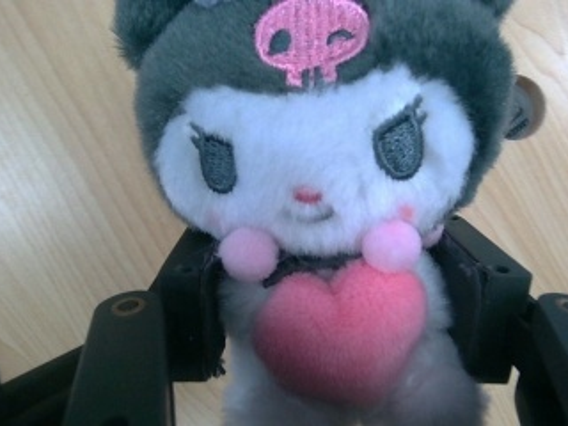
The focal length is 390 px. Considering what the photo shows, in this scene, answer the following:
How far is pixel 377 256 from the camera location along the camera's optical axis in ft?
0.23

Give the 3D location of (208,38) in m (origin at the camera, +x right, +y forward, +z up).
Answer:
(-0.013, 0.064, 0.029)

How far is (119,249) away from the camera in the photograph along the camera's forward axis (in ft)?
0.90

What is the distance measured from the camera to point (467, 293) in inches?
2.96

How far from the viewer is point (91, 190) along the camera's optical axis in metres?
0.27

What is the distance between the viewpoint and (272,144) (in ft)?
0.22

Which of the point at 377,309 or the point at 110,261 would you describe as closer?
the point at 377,309

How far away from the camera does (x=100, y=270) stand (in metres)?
0.28

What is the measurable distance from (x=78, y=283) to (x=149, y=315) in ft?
0.80

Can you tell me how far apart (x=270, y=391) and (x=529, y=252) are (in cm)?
29.1

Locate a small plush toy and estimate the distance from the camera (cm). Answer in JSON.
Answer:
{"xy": [315, 178], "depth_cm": 6.7}

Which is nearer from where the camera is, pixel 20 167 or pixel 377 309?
pixel 377 309

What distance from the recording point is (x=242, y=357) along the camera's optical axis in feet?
0.26

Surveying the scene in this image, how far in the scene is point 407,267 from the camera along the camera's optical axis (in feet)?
0.23

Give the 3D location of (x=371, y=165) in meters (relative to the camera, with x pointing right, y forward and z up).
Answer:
(0.015, 0.067, 0.008)

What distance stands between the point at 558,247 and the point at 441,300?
27.8 cm

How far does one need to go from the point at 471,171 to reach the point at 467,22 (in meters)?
0.03
